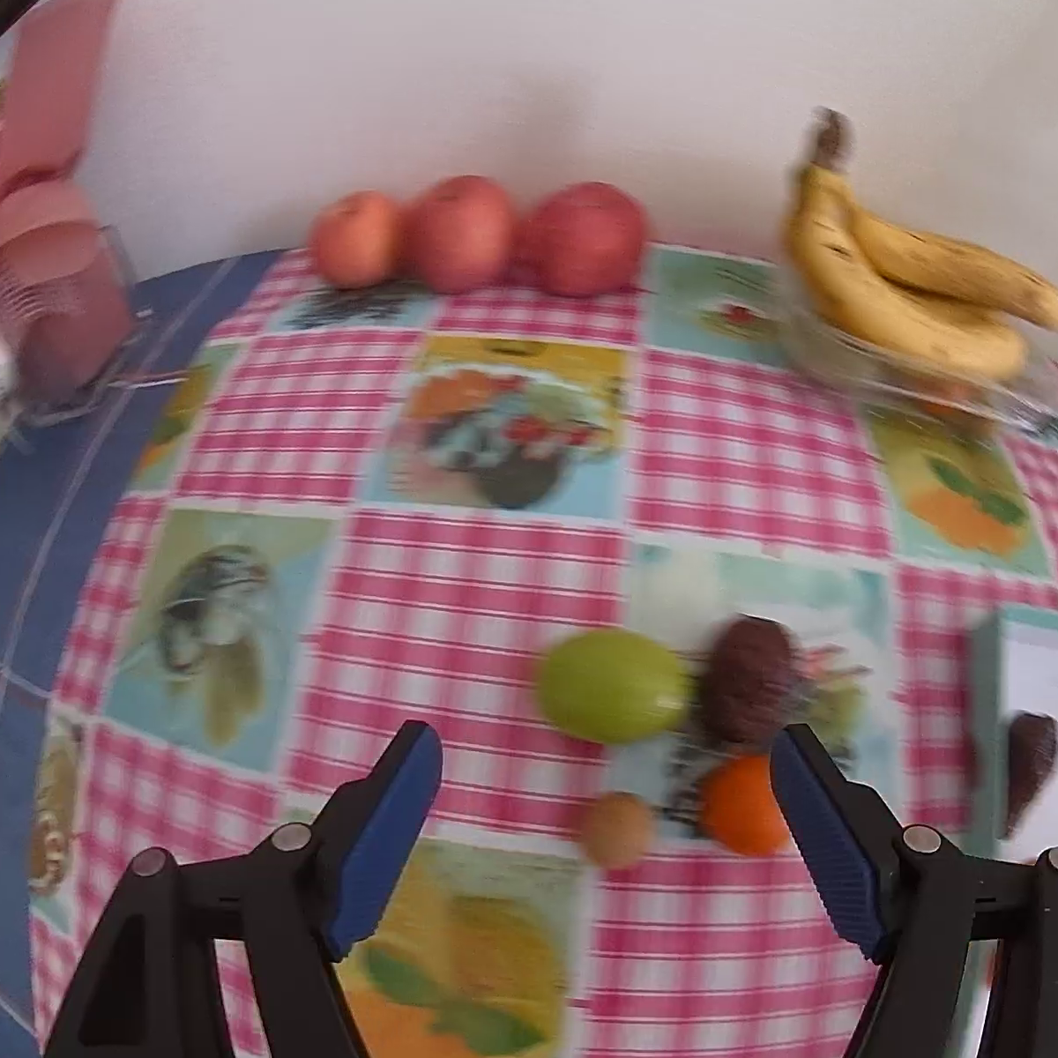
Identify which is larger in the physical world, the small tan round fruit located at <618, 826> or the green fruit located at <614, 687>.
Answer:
the green fruit
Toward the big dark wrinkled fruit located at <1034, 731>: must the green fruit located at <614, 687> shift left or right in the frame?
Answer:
right
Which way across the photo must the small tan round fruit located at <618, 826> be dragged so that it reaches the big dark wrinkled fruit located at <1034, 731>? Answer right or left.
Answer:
right
